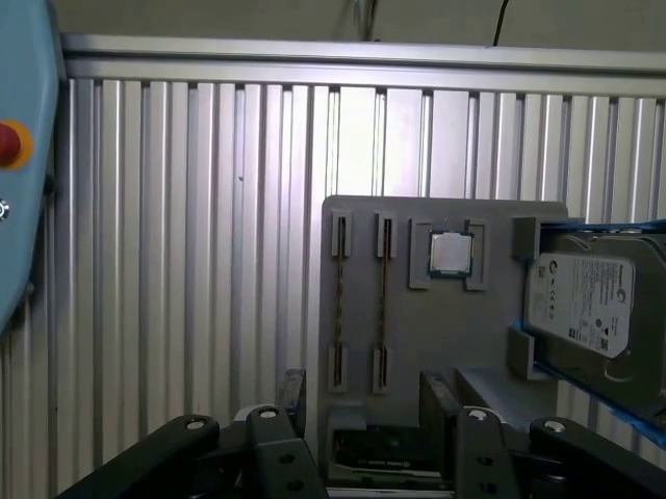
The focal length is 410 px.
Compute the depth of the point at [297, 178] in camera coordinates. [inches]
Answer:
13.6
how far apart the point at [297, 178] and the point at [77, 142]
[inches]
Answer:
7.4
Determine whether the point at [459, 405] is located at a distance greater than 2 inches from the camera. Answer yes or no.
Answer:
yes
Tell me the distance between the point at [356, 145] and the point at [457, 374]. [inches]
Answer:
8.3
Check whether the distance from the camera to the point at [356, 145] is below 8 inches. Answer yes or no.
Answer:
no
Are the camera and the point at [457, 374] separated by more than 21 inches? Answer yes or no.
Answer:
no
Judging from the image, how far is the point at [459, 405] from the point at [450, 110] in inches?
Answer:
11.3
